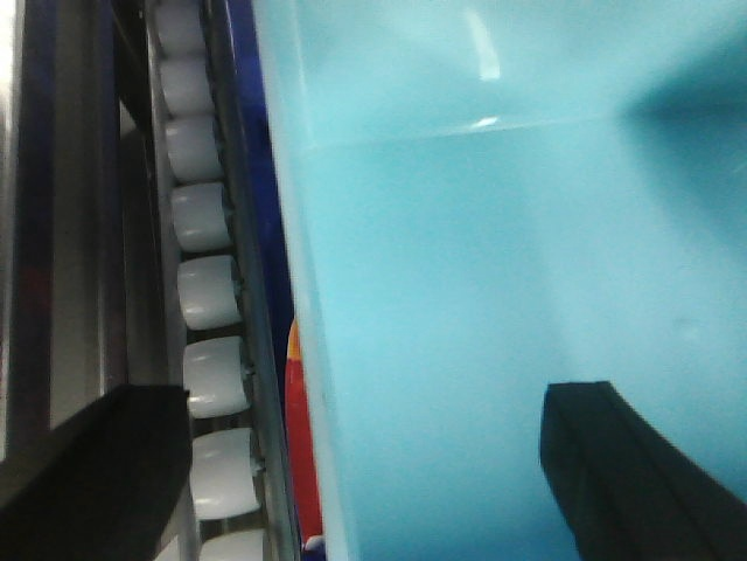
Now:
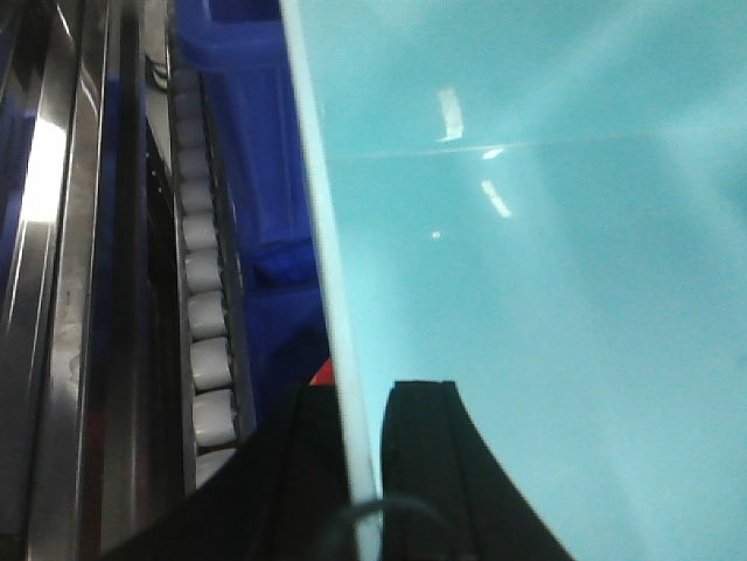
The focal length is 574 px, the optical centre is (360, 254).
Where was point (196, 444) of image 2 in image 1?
[190, 415]
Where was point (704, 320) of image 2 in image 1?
out of view
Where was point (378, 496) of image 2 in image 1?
moved
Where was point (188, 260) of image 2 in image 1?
[171, 130]
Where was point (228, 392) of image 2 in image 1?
[235, 342]
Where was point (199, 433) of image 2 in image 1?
[193, 400]
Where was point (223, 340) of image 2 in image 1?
[226, 261]
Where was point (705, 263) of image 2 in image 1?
out of view
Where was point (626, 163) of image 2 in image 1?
out of view
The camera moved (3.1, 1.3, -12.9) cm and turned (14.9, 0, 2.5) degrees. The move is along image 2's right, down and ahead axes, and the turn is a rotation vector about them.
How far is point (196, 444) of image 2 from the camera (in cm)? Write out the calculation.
Same point in image 1: (190, 415)
Lens distortion: small
With the camera's turn undone = (190, 415) rotated by (-14.9, 0, -2.5) degrees = (181, 602)
Parallax in y = 602 - 444 = 158 px
Pixels from centre = 602 - 254 = 348 px
Depth = (focal length * move down - pixels from centre * move ahead) / parallax = (574 * 1.3 - 348 * (-12.9)) / 158 = (746.2 - (-4489.2)) / 158 = 5235.4 / 158 = 33.1 cm
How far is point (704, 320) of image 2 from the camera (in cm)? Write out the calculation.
Same point in image 1: out of view, so can't triangulate
Depth ≈ 22.0 cm
